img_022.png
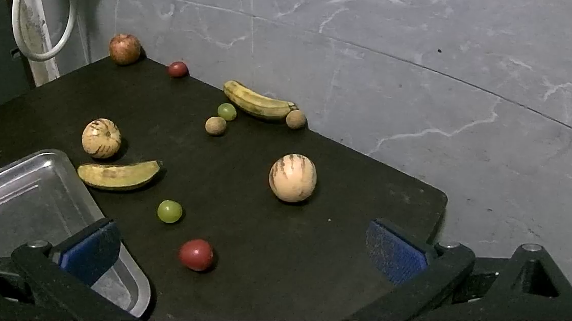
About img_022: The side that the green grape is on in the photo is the left.
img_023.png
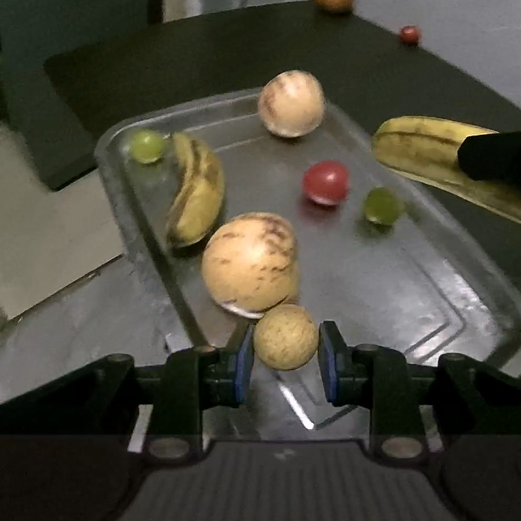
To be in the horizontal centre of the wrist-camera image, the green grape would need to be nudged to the left.
